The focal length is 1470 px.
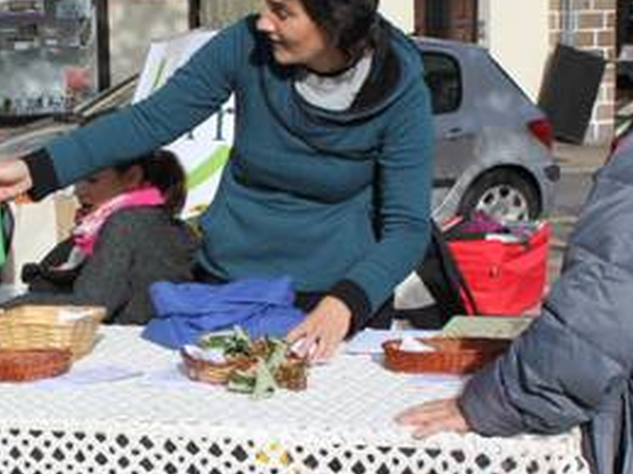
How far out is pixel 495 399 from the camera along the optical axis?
2398 millimetres

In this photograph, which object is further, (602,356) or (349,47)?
(349,47)

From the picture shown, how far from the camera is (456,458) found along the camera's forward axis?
2.45 meters

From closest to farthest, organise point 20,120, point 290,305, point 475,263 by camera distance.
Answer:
1. point 290,305
2. point 475,263
3. point 20,120

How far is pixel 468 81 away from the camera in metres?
11.0

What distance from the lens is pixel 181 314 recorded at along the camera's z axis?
3234 millimetres

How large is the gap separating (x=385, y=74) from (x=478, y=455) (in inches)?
41.3

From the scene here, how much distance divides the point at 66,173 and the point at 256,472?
43.2 inches

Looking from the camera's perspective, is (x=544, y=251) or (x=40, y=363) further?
(x=544, y=251)

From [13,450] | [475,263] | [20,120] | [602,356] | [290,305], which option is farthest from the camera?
[20,120]

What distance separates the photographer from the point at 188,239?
422cm

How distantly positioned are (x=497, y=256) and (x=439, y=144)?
497 cm

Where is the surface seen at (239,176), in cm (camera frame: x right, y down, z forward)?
(-18, -14, 337)

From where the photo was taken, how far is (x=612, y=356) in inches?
86.6

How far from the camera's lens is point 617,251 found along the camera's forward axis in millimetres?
2194

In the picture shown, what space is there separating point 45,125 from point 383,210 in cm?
746

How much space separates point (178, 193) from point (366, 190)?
1.48m

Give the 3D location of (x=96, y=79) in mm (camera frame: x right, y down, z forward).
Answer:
(-3045, -2205, 20282)

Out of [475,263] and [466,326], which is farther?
[475,263]

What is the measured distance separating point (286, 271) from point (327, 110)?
1.30 feet

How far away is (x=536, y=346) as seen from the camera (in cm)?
229

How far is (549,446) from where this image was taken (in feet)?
7.84

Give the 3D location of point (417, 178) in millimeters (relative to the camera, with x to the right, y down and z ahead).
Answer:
(215, -126, 3274)
